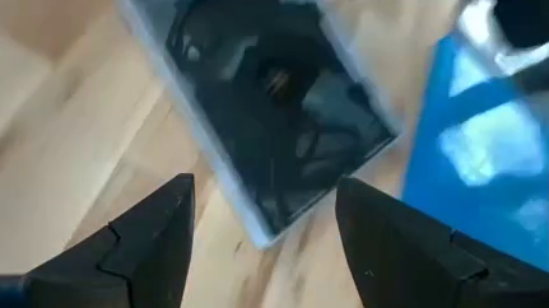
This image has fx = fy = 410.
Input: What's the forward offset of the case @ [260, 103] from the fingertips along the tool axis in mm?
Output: 121 millimetres
